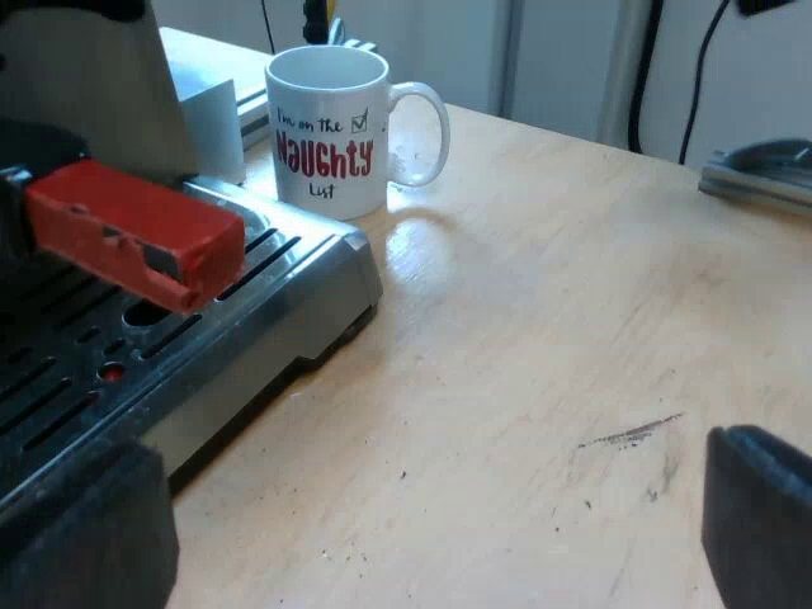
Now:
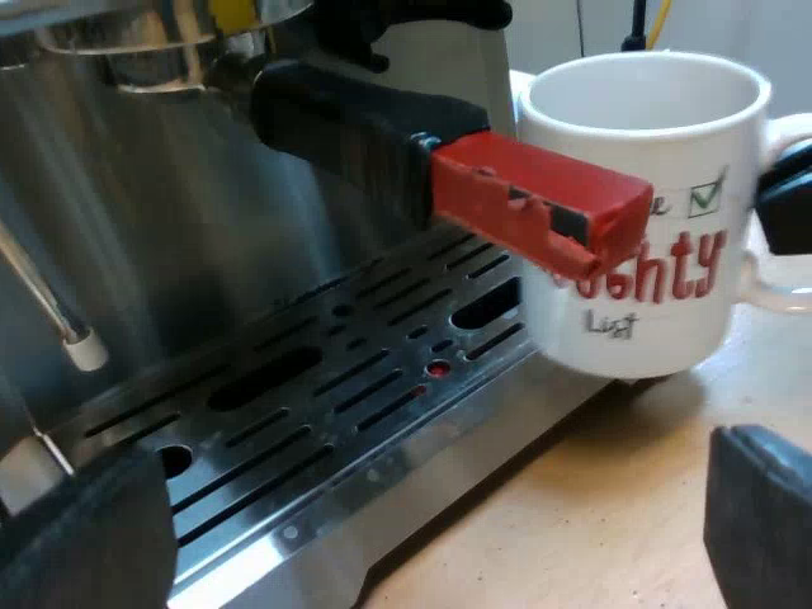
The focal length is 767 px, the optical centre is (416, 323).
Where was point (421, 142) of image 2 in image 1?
[10, 179]
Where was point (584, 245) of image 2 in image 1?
[177, 280]
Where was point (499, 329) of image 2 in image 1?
[175, 323]
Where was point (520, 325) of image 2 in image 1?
[198, 316]
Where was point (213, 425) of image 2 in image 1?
out of view
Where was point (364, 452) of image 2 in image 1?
[32, 473]
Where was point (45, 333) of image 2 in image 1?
out of view
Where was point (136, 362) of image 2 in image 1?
out of view
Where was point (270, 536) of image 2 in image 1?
out of view
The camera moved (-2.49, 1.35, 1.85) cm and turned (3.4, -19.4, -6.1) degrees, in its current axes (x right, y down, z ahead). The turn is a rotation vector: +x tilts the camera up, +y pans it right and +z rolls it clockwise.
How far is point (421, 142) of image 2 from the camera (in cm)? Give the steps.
Same point in image 1: (10, 179)
Lens distortion: small
With the camera's turn undone = (10, 179) rotated by (-3.4, 19.4, 6.1) degrees = (316, 214)
Parallax in x = 316 - 421 = -105 px
Pixels from centre = 316 - 416 = -100 px
Depth = (focal length * move right - pixels from centre * move ahead) / parallax = (767 * (-2.49) - (-100) * 1.85) / (-105) = (-1909.83 - (-185)) / (-105) = -1724.83 / (-105) = 16.4 cm
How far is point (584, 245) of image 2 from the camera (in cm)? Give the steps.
Same point in image 1: (177, 280)
Lens distortion: small
With the camera's turn undone = (177, 280) rotated by (-3.4, 19.4, 6.1) degrees = (447, 316)
Parallax in x = 447 - 584 = -137 px
Pixels from centre = 447 - 416 = 31 px
Depth = (focal length * move right - pixels from centre * move ahead) / parallax = (767 * (-2.49) - 31 * 1.85) / (-137) = (-1909.83 - 57.35) / (-137) = -1967.18 / (-137) = 14.4 cm
